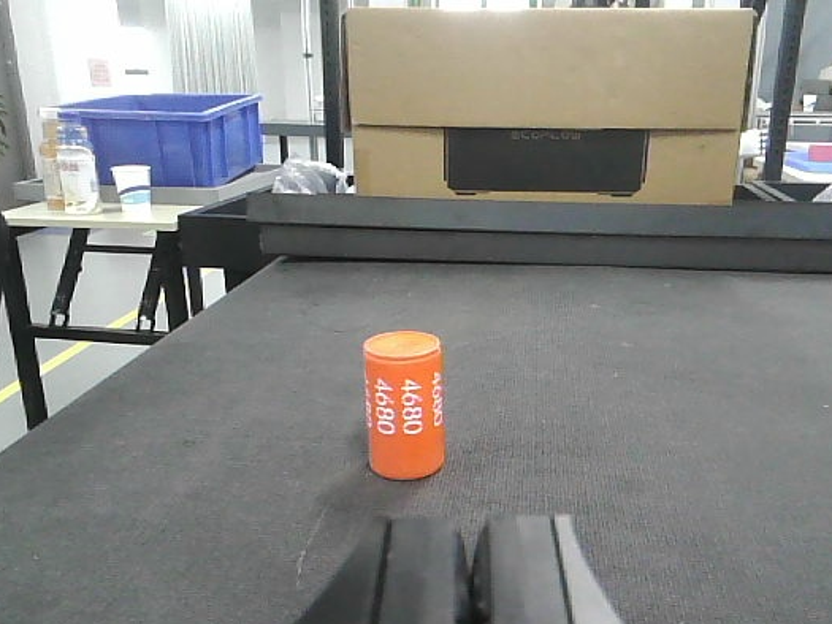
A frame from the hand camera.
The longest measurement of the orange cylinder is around 0.09 m.
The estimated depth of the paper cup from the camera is 1.50 m.
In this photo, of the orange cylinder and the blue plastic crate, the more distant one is the blue plastic crate.
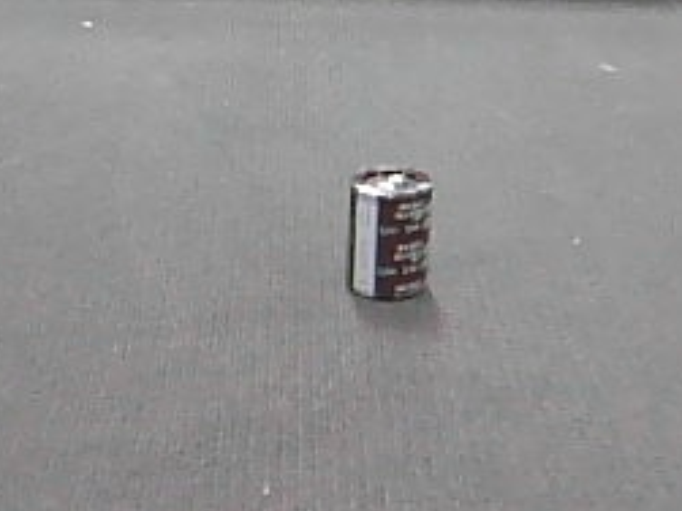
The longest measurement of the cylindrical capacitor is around 0.05 m.
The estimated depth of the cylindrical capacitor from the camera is 0.48 m.
